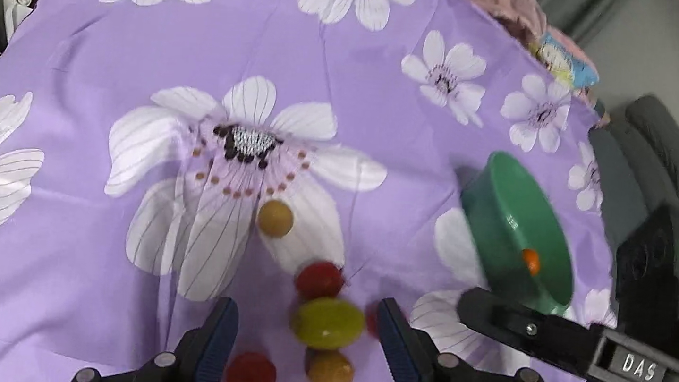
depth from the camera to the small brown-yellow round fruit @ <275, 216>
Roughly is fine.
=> 20 cm
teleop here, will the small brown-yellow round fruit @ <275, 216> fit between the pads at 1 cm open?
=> no
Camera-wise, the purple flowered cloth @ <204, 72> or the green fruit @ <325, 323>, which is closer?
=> the green fruit
